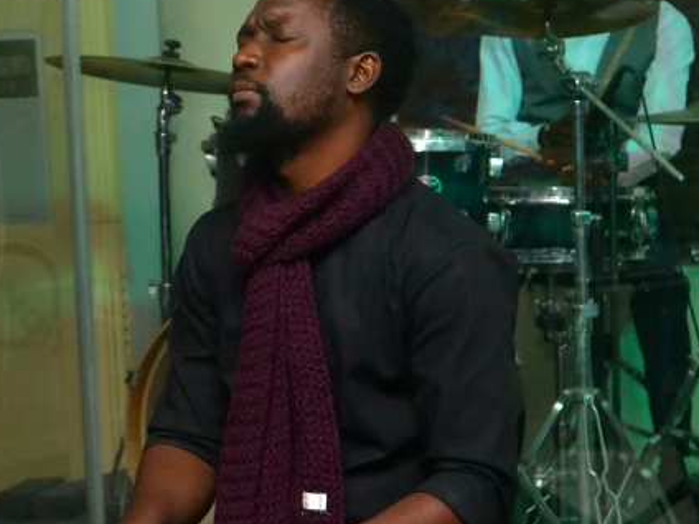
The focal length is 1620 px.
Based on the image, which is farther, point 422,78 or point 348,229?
point 422,78

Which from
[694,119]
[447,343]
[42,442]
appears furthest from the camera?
[42,442]

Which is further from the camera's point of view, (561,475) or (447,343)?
(561,475)

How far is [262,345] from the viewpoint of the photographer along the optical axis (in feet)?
6.97

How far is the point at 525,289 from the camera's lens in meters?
4.07

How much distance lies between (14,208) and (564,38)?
1501mm

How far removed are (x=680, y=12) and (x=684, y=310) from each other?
75cm

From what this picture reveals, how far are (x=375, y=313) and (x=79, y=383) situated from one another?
2.15 meters

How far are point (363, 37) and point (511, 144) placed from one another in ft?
5.78

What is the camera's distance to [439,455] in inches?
78.1

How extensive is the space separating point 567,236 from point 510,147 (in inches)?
10.8

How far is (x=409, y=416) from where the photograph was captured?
2.10 meters

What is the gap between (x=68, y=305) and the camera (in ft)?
13.9

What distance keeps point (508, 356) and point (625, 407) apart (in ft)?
6.48

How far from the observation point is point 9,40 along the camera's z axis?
4.20 meters

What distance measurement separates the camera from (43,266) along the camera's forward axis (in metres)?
4.26

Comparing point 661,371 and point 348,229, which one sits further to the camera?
point 661,371

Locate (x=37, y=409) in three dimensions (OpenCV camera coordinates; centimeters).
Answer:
(-84, 40, 433)

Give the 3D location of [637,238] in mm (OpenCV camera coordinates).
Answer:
(675, -56, 3832)

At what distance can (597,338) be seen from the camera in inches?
155

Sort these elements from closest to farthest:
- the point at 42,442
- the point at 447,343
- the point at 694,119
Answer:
the point at 447,343 < the point at 694,119 < the point at 42,442

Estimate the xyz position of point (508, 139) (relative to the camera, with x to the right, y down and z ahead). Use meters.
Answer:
(0.41, -0.32, 4.21)

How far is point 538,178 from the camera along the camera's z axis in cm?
396
